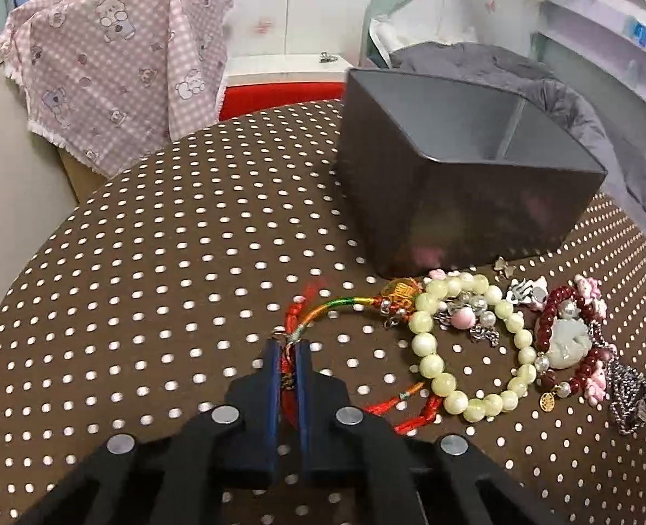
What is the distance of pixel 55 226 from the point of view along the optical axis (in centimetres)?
77.9

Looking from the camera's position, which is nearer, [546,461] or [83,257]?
[546,461]

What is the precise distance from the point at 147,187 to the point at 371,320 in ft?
0.501

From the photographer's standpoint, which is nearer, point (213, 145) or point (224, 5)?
point (213, 145)

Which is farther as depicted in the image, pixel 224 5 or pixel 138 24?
pixel 224 5

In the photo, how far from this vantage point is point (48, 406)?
96 millimetres

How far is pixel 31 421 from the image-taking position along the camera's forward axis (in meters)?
0.089

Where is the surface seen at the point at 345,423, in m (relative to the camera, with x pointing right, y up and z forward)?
(0.006, -0.038, 0.074)

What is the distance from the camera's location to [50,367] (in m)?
0.106

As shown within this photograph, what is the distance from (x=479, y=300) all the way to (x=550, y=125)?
0.467ft

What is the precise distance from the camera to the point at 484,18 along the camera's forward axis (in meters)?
1.352

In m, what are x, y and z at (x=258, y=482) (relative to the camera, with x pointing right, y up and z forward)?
(-0.013, -0.048, 0.062)

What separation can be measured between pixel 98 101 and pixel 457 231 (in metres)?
0.926

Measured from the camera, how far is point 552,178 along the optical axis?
131 millimetres

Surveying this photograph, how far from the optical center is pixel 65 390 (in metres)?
0.102

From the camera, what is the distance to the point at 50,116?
24.93 inches
